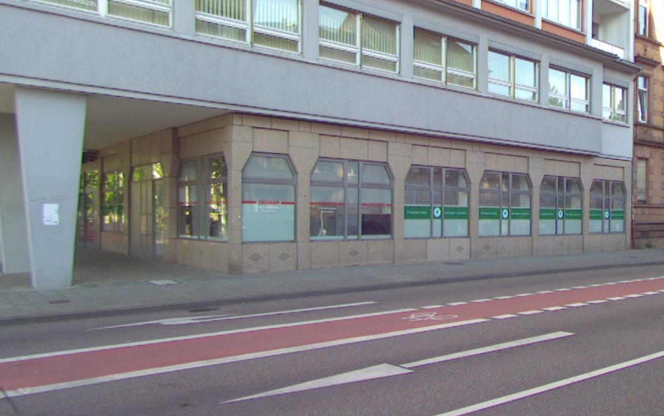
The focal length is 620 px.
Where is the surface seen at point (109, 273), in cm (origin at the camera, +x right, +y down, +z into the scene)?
(-548, 157, 1627)

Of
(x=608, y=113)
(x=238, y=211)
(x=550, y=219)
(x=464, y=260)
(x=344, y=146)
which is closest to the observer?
(x=238, y=211)

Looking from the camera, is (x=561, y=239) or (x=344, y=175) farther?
(x=561, y=239)

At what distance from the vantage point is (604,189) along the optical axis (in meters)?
25.4

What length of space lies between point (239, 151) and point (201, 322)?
6.94m

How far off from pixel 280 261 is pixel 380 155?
4484 mm

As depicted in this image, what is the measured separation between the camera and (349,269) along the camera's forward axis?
657 inches

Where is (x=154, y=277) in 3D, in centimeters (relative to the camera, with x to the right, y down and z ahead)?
(-407, 156, 1506)

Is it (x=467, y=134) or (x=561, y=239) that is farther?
(x=561, y=239)

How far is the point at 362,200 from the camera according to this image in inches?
724

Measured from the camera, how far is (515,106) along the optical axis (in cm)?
2150

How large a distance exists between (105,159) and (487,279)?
665 inches

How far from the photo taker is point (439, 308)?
10.6 meters

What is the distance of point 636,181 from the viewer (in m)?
26.8

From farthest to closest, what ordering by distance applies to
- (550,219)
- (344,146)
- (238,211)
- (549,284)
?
(550,219) → (344,146) → (238,211) → (549,284)

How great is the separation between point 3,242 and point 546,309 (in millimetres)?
13923

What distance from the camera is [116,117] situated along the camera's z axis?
58.7 ft

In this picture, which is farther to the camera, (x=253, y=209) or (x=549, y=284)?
(x=253, y=209)

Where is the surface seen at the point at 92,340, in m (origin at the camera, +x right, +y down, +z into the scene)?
(-3.11, 1.69, 8.60)

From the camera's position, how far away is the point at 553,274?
54.2ft

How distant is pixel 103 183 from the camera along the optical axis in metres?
26.7

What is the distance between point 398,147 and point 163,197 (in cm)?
735

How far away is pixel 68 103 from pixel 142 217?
8076mm
